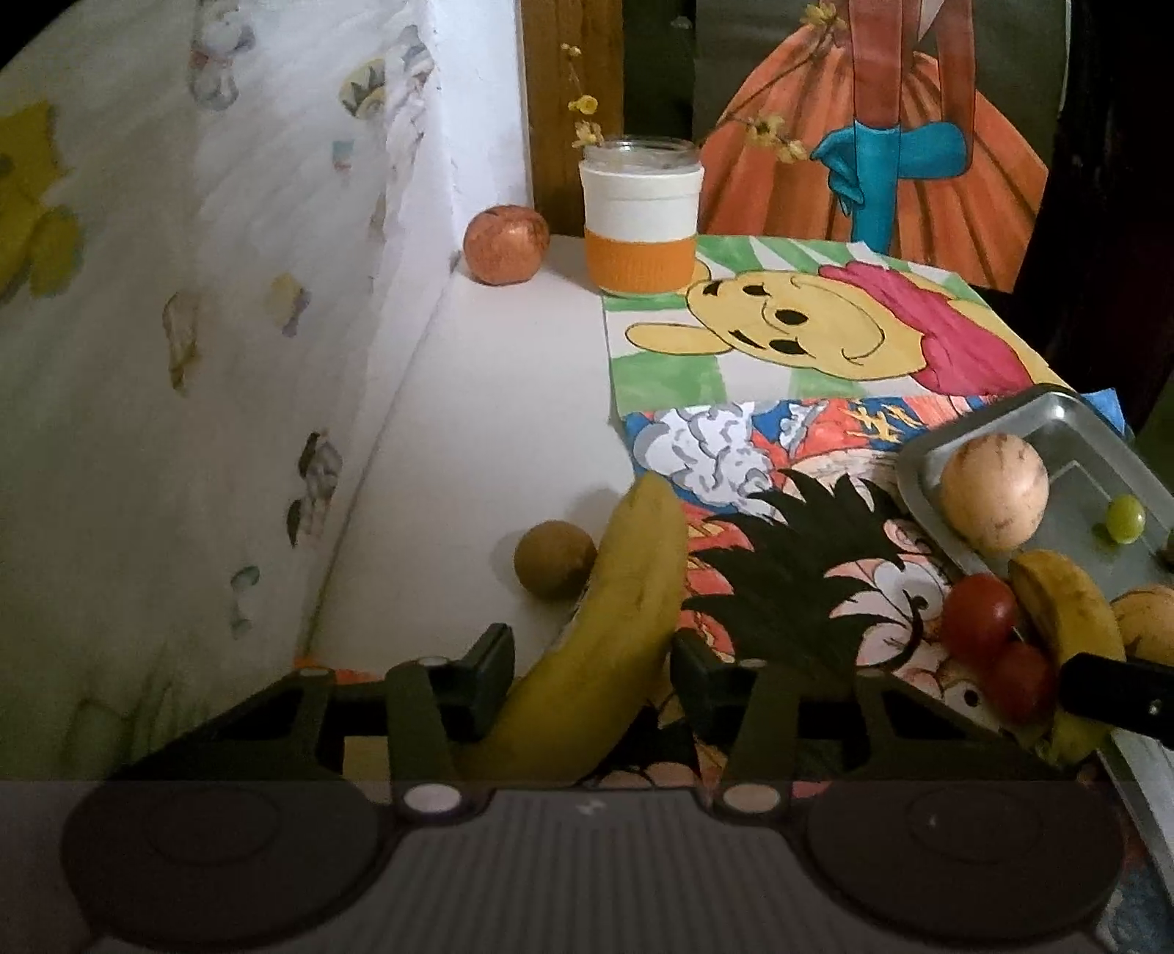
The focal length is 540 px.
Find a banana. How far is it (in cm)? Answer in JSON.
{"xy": [580, 697], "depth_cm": 13.2}
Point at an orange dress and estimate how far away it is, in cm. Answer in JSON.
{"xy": [972, 223], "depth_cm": 58.5}
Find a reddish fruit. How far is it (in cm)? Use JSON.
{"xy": [980, 607], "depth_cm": 15.4}
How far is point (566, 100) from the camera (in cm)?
33.0
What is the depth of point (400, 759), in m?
0.068
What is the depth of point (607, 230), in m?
0.328
